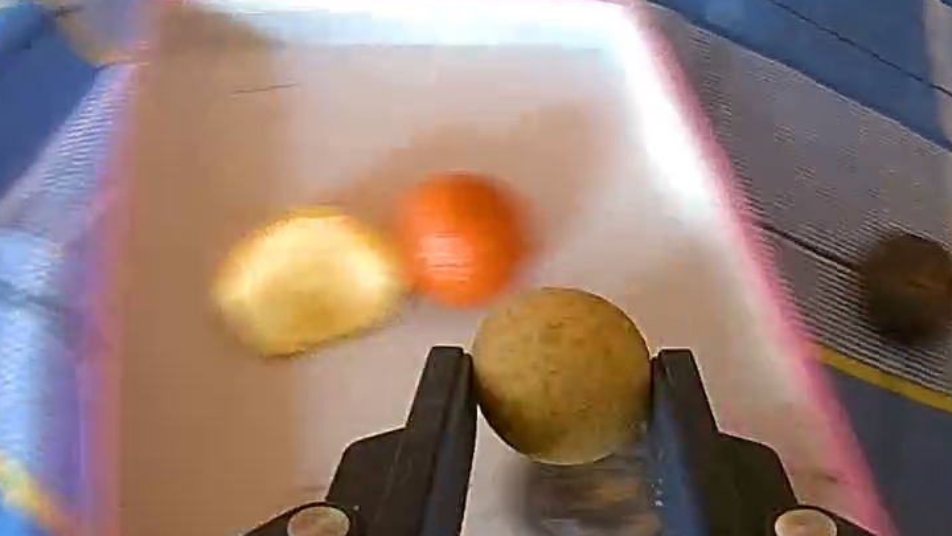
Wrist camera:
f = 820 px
<question>How far is the small tan fruit at 558,355 from me, looking through this camera? Roughly is fine. Reply in plain English.</question>
<answer>0.11 meters or so.</answer>
